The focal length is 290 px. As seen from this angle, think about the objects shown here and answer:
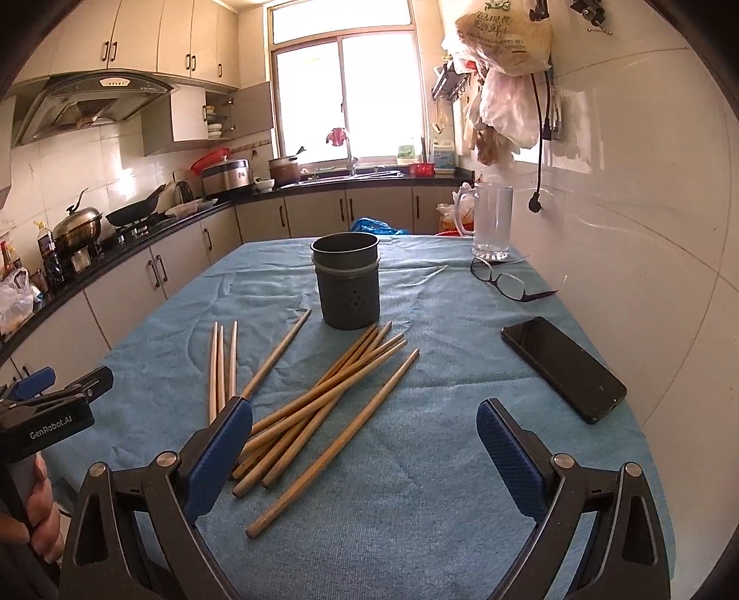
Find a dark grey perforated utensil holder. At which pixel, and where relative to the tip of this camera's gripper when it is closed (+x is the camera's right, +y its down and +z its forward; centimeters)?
(348, 286), offset (-2.0, -7.2, 18.4)

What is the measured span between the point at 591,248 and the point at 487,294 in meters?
0.288

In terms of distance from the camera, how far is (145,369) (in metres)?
0.288

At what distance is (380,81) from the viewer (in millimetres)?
1540

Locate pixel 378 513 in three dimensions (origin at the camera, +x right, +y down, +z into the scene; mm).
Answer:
(9, 129, 156)

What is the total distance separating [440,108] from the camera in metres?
1.448

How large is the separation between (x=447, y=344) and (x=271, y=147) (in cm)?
216.3

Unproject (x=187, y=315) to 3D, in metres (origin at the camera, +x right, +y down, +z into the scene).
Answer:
(-0.290, -0.005, 0.401)

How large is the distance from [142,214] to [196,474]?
60.60 inches

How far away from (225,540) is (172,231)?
4.454ft

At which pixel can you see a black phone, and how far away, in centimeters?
(564, 369), 23.8 centimeters

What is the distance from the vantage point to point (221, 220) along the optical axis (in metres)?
1.434

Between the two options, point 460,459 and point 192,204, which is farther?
point 192,204

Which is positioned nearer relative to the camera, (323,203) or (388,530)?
(388,530)

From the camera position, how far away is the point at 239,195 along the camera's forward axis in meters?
1.575

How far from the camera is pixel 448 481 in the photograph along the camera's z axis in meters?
0.171

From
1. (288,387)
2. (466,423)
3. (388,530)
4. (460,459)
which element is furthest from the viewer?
(288,387)

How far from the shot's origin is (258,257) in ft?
2.016

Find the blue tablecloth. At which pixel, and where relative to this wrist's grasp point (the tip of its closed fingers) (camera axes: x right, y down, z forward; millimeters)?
(439,485), offset (51, 80, 41)

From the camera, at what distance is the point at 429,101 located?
1.503 metres

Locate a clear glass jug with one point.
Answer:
[492, 222]
